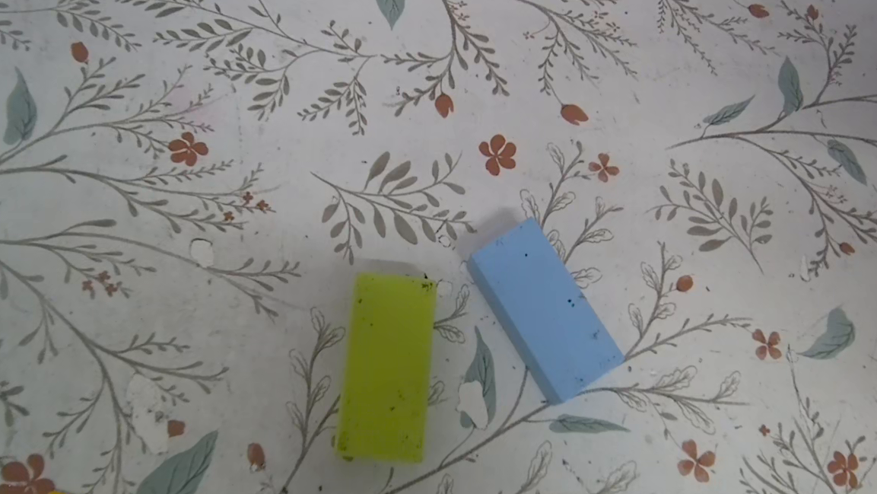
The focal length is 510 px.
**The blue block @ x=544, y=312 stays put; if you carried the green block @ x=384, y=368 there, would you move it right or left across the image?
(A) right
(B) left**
(A)

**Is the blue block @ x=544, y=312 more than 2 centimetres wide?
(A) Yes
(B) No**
(A)

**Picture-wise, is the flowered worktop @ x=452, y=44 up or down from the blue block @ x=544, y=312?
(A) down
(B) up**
(B)

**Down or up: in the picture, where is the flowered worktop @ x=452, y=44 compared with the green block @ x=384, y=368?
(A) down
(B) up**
(B)

